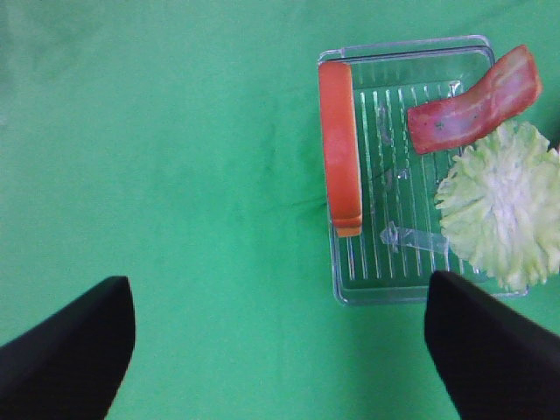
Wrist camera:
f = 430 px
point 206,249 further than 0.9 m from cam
No
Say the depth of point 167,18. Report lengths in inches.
Approx. 16.2 in
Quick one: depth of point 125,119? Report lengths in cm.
Approx. 39.8 cm
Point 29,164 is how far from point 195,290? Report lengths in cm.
Approx. 19.3 cm
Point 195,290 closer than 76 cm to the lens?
Yes
